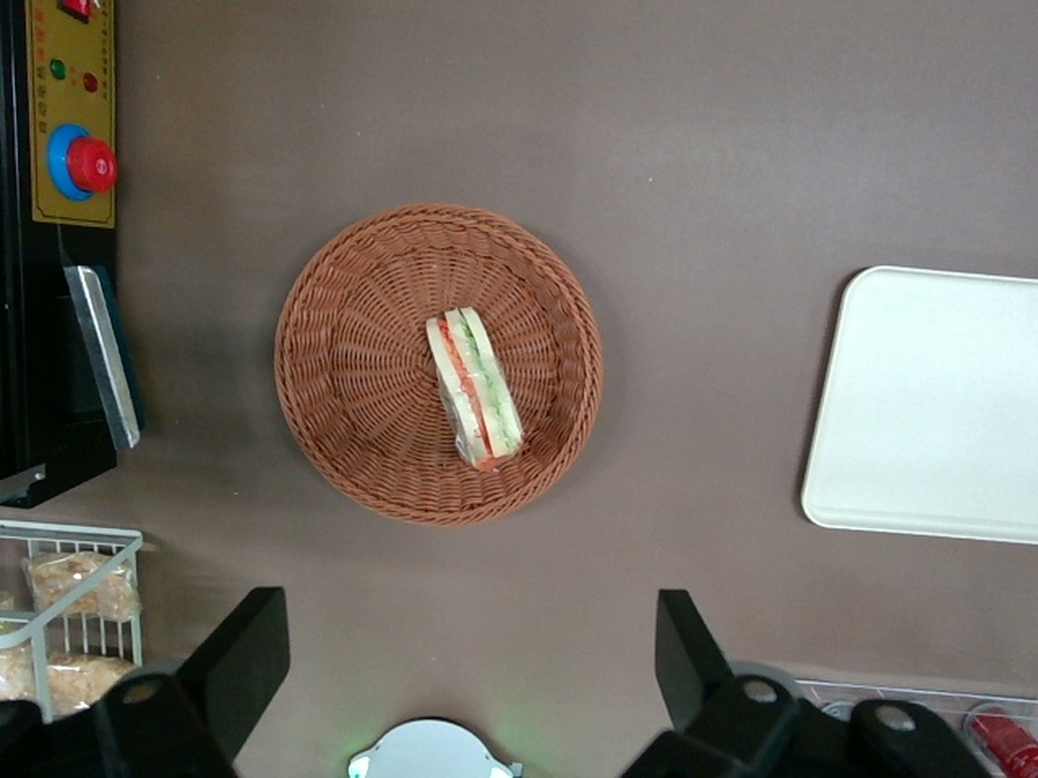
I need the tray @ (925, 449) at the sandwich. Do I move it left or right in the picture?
left
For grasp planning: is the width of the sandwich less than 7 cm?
Yes
